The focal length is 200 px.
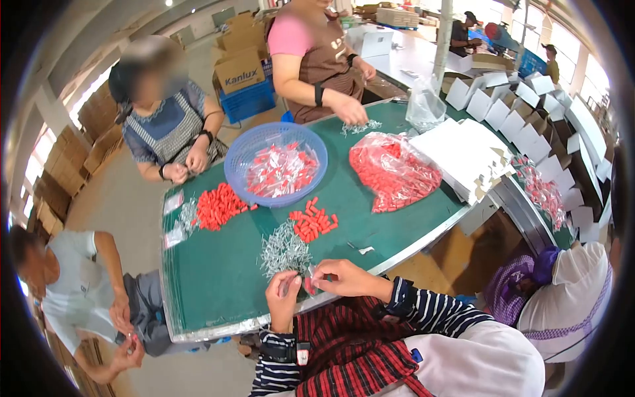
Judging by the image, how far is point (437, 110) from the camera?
0.684 metres

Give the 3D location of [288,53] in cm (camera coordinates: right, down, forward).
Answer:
(-10.8, -51.0, 62.0)

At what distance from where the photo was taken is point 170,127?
24.35 inches

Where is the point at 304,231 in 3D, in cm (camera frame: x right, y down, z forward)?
(-3.3, 10.2, 50.8)

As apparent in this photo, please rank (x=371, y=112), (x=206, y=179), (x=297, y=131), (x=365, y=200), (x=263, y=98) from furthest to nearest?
(x=263, y=98), (x=371, y=112), (x=206, y=179), (x=297, y=131), (x=365, y=200)

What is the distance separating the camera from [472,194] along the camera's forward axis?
0.458 metres

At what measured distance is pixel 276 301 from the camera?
0.355m

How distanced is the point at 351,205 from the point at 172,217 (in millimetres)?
604

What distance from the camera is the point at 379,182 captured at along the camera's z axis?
52.9 cm

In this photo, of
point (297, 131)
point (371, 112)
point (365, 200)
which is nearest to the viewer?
point (365, 200)

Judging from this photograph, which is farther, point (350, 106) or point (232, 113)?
point (232, 113)

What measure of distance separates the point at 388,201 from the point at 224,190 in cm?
48.9

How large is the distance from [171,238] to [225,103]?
1865mm

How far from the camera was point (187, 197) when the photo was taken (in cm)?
62.2

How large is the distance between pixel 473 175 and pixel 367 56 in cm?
114.1

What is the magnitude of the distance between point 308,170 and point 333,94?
0.278m

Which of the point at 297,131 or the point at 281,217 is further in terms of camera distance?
the point at 297,131

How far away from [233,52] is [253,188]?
2.018 meters

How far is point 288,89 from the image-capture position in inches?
25.89

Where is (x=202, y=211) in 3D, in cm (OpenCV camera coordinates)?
(-36.3, 6.3, 56.5)

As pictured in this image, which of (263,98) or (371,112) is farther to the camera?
(263,98)

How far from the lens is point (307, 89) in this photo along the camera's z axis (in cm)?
65.2

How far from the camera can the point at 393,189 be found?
507 mm
